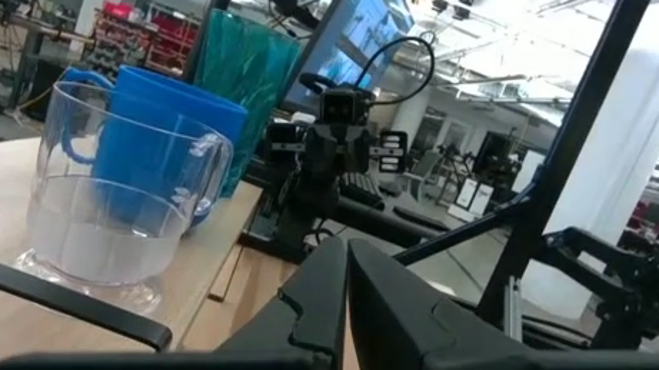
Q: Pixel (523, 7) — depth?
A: ~436.3 centimetres
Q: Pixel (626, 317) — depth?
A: ~81.5 centimetres
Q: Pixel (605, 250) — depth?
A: ~80.6 centimetres
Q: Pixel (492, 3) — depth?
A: ~440.2 centimetres
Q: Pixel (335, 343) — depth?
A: ~6.2 centimetres
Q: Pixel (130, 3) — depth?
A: ~418.3 centimetres
